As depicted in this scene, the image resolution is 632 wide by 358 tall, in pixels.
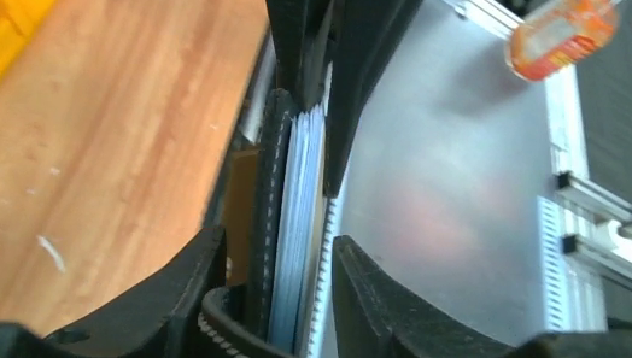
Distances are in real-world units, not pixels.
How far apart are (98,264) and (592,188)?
746 millimetres

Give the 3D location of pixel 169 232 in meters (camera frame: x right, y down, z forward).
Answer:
(-0.135, 0.048, 0.470)

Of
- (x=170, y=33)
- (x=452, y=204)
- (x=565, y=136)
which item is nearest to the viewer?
(x=170, y=33)

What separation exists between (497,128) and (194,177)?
1.653 ft

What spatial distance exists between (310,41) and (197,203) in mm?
392

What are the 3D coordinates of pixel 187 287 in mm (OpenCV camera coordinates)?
(-24, 20, 97)

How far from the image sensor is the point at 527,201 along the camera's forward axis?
30.75 inches

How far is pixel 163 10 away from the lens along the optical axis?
55.7 cm

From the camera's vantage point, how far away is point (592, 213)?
85.7 centimetres

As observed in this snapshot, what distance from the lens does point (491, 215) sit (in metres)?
0.724

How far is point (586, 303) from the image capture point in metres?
0.764

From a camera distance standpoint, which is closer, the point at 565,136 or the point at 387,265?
the point at 387,265

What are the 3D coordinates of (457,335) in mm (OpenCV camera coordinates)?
(21, 23, 78)

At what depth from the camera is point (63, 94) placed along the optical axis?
463 mm

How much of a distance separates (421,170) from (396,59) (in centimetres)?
16.9

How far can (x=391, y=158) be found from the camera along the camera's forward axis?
659mm

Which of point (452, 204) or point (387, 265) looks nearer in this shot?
point (387, 265)

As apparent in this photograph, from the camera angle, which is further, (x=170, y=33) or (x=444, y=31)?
(x=444, y=31)

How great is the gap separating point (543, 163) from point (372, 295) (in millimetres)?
822

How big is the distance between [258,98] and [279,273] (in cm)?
47.9

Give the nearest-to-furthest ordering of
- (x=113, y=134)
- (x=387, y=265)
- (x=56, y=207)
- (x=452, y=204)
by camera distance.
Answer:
1. (x=56, y=207)
2. (x=113, y=134)
3. (x=387, y=265)
4. (x=452, y=204)

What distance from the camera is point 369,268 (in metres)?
0.112

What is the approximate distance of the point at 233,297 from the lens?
12.0 cm
